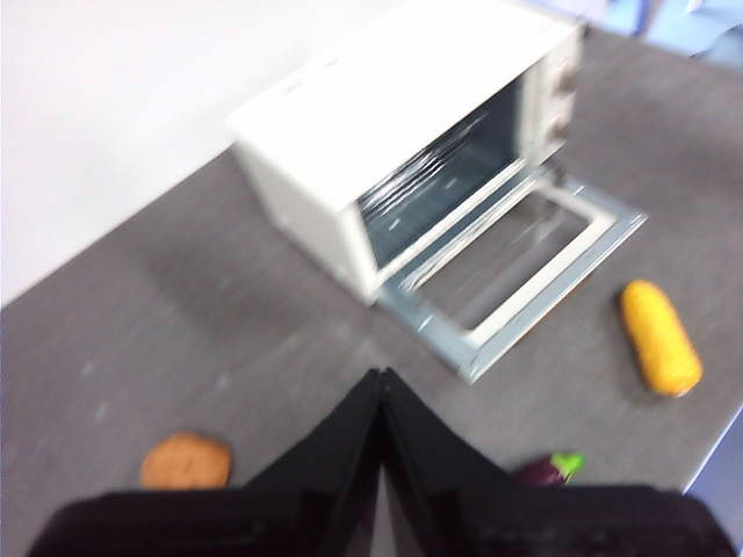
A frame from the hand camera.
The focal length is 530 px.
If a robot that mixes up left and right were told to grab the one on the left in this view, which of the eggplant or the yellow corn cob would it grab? the yellow corn cob
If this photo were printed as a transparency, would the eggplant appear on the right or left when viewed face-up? right
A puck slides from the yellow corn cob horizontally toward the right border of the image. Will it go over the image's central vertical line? no
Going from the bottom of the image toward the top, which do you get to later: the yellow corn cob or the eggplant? the yellow corn cob
